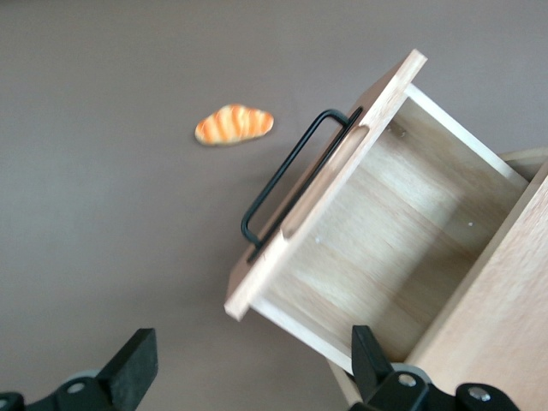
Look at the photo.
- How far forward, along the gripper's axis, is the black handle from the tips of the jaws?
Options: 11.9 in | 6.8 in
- 6.8 in
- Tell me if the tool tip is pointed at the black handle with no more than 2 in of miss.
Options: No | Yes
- No
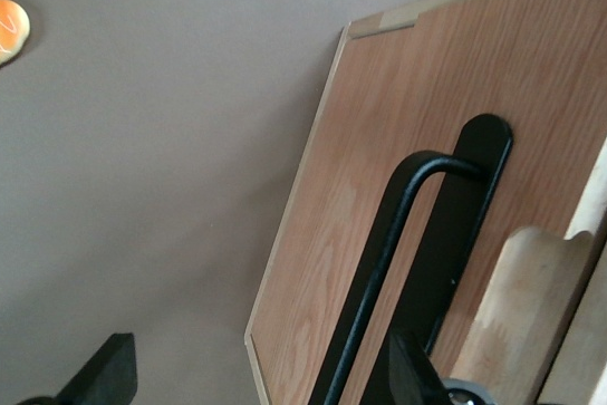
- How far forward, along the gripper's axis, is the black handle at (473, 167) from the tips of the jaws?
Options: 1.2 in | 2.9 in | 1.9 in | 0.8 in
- 0.8 in
